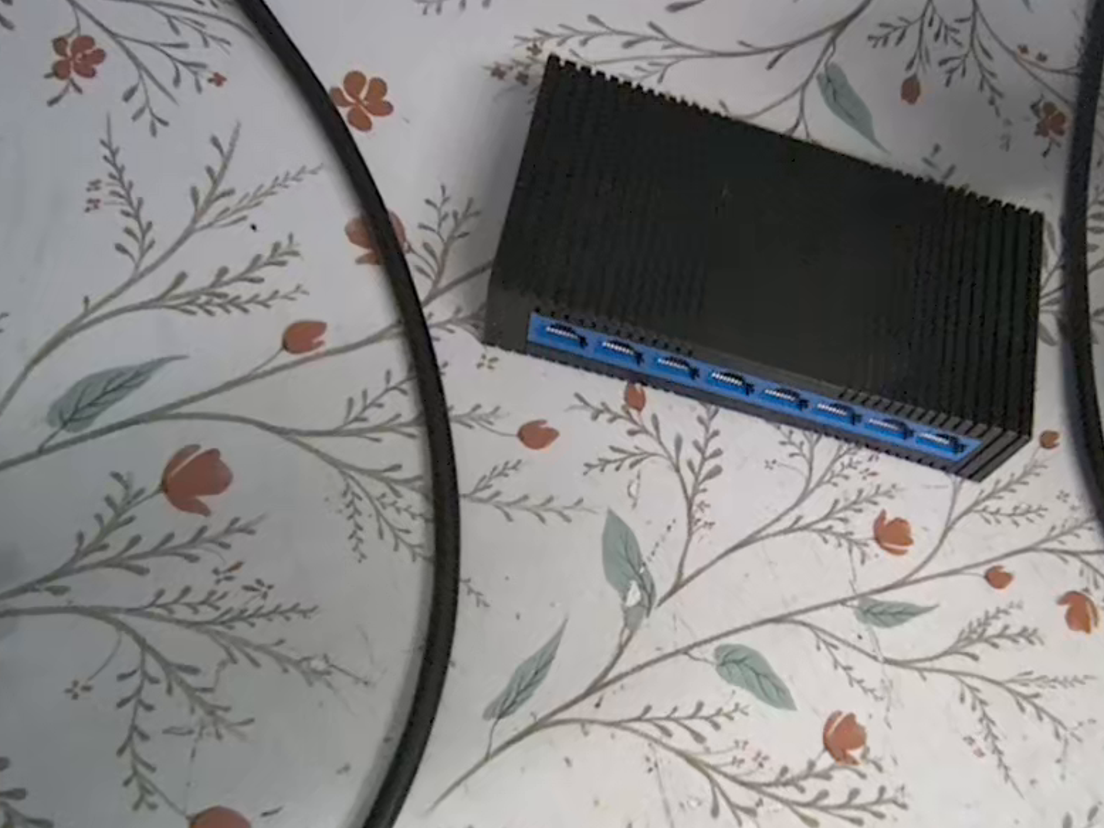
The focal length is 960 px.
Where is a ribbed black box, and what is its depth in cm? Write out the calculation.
Pixel: (732, 267)
Edge pixels: (512, 198), (1037, 344)
Span in pixels = √((1037 − 512)² + (344 − 198)²) = 545 px
Physical span ≈ 13.8 cm
Depth = focal length × physical span ÷ span in pixels = 960 × 13.8 ÷ 545 = 24.3 cm
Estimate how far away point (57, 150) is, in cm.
23.9
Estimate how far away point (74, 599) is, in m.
0.211
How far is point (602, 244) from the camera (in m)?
0.233
